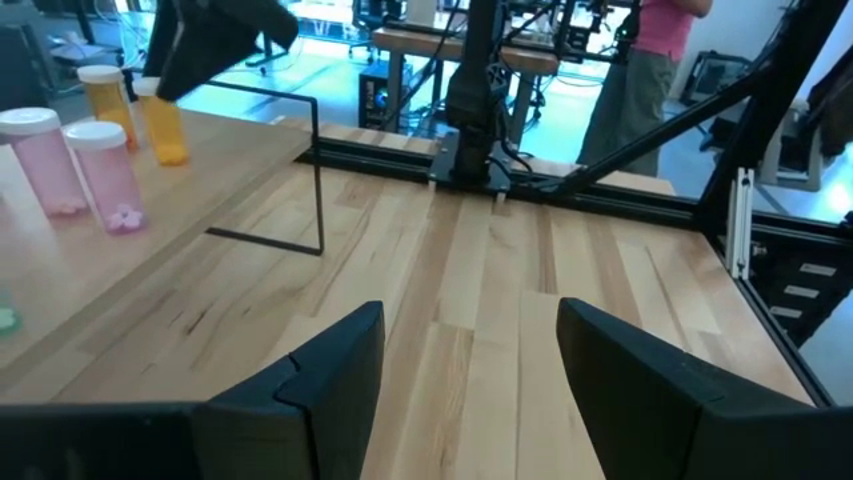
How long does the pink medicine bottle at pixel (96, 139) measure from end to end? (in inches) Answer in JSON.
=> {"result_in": 2.6}
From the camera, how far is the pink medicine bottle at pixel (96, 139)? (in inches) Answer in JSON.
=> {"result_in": 9.0}
